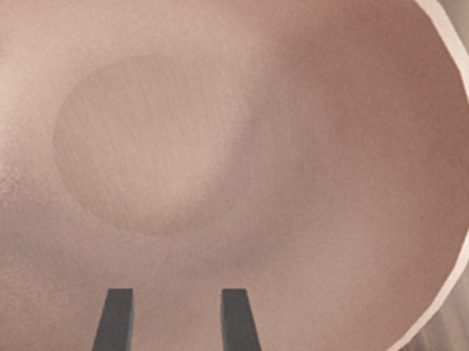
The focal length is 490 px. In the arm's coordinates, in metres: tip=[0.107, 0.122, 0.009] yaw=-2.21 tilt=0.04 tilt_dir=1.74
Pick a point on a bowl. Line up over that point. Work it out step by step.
Bowl: at (142, 143)
Where the gripper would land: (183, 162)
Gap right in the picture: about -0.015 m
Gap up in the picture: about 0.009 m
Picture right, in the arm's axes = (cos(yaw), sin(yaw)) = (cos(-2.21), sin(-2.21)) = (-0.597, -0.803)
Picture up, in the arm's axes = (-sin(yaw), cos(yaw)) = (0.803, -0.597)
Move = gap right * picture right + gap up * picture up = -0.015 * (-0.597, -0.803) + 0.009 * (0.803, -0.597) = (0.016, 0.007) m
Goal = tip + move = (0.107, 0.122) + (0.016, 0.007) = (0.123, 0.129) m
Length of the move = sqrt(0.016^2 + 0.007^2) = 0.017 m
Lined up already (within 0.02 m)? 0.017 < 0.02, so yes
